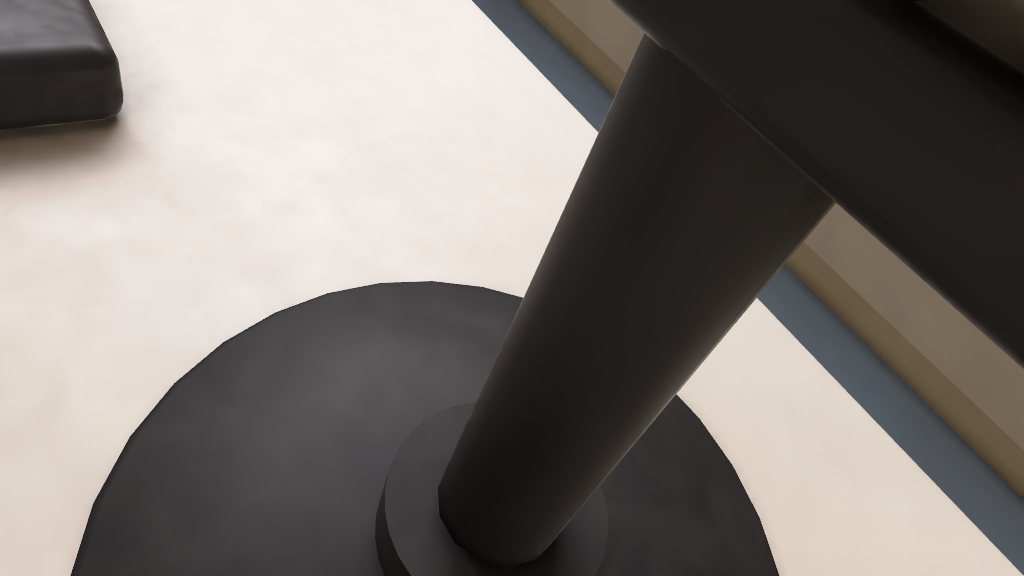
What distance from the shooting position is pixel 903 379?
165.7 centimetres

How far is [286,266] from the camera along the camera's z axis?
0.412 meters

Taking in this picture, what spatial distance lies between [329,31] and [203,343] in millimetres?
343

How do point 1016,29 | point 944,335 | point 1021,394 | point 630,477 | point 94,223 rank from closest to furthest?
point 1016,29
point 630,477
point 94,223
point 1021,394
point 944,335

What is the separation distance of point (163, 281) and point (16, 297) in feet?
0.222

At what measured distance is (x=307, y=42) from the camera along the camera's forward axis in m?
0.574

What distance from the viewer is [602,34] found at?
84.60 inches

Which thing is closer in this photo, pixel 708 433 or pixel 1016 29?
pixel 1016 29

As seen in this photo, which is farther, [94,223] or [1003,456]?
[1003,456]

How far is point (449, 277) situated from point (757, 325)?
229 millimetres

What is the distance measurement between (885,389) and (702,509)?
148.0 centimetres

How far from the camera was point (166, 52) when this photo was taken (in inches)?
20.21

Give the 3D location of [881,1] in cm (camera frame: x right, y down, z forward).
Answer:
(5.4, -4.2, 9.9)

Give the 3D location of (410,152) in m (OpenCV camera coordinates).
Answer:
(-0.077, -0.103, 0.517)

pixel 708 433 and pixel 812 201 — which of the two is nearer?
pixel 812 201

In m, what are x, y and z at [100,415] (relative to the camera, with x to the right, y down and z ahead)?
(-0.195, 0.060, 0.323)

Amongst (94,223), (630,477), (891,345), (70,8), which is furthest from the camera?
(891,345)

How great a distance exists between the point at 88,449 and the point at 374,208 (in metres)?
0.224

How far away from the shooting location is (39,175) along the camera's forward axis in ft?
1.329

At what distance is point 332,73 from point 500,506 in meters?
0.425

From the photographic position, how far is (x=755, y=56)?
0.372ft

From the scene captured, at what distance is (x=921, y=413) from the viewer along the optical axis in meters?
1.601

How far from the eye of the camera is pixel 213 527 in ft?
0.964
